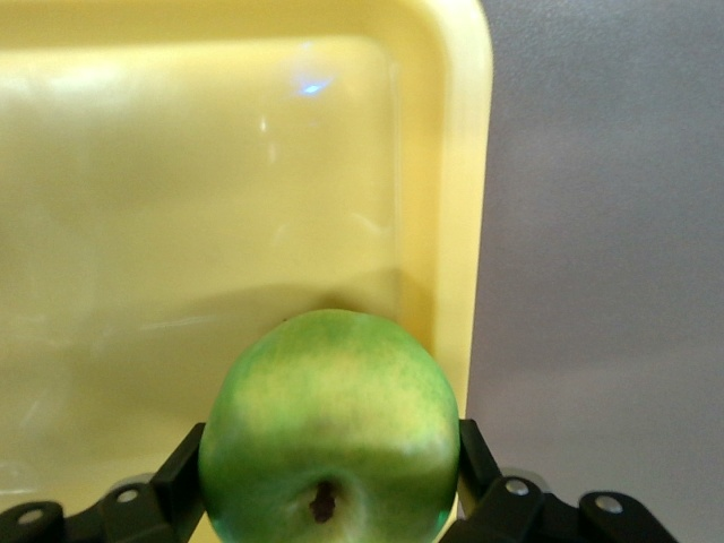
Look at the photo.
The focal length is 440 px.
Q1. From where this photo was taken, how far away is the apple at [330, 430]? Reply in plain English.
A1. 11 centimetres.

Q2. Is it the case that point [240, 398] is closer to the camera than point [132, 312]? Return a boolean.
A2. True

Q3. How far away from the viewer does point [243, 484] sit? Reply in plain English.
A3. Roughly 11 centimetres from the viewpoint.

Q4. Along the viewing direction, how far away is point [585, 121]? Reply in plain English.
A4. 16 centimetres.

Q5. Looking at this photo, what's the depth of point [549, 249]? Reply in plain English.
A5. Around 18 centimetres.

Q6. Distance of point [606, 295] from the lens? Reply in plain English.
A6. Close to 19 centimetres.

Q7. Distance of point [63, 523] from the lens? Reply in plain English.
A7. It's 10 centimetres away.

